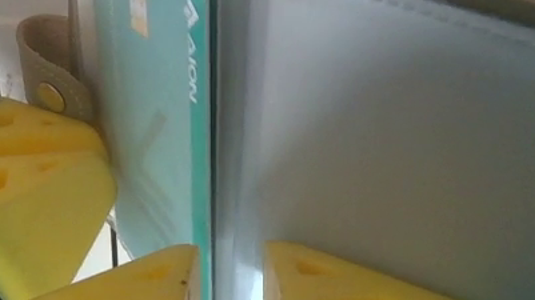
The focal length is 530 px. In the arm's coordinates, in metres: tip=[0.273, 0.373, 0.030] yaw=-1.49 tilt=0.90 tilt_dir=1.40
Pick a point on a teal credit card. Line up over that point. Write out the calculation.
Teal credit card: at (151, 6)
Where the gripper would land: (255, 257)
Offset right in the image ≈ -0.026 m
Offset up in the image ≈ 0.044 m
Image right, in the arm's axes = (cos(yaw), sin(yaw)) = (cos(-1.49), sin(-1.49)) = (0.081, -0.997)
Image up, in the arm's axes = (-sin(yaw), cos(yaw)) = (0.997, 0.081)
Move = offset right * image right + offset up * image up = -0.026 * (0.081, -0.997) + 0.044 * (0.997, 0.081) = (0.042, 0.029) m
New position = tip + move = (0.273, 0.373) + (0.042, 0.029) = (0.315, 0.402) m
Length of the move = sqrt(0.042^2 + 0.029^2) = 0.051 m
Lined up before the move (within 0.02 m)? 0.051 >= 0.02, so no
